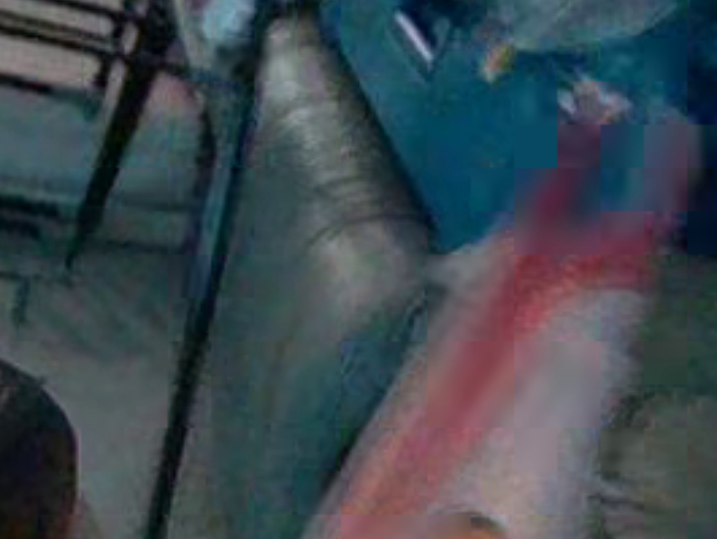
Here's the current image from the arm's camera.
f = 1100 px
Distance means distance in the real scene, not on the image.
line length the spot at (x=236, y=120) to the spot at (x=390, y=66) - 310 millimetres
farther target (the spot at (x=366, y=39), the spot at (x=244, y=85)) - the spot at (x=366, y=39)
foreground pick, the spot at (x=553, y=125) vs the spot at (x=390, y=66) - the spot at (x=553, y=125)
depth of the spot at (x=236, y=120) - 731 millimetres
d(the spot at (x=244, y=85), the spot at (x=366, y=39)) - 375 millimetres
